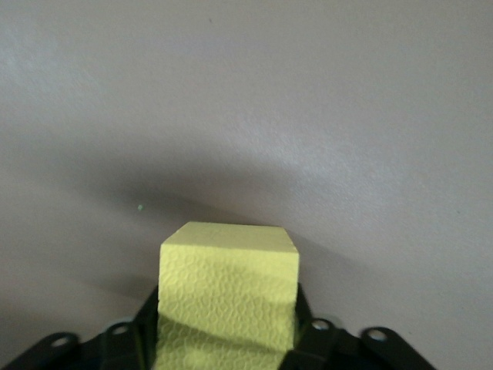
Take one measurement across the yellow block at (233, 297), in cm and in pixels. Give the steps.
Actual span ≈ 5.6 cm
Edges: (159, 295), (295, 300)
Span in the image = √((295 - 159)² + (300 - 295)²) = 136 px
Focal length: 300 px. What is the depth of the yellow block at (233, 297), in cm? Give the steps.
Depth = focal length × actual span / span in the image = 300 × 5.6 / 136 = 12.4 cm
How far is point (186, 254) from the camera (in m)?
0.12
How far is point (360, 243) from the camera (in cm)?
18.7
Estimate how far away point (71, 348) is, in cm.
10.1
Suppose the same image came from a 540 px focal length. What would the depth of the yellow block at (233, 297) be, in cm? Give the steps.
Depth = focal length × actual span / span in the image = 540 × 5.6 / 136 = 22.2 cm
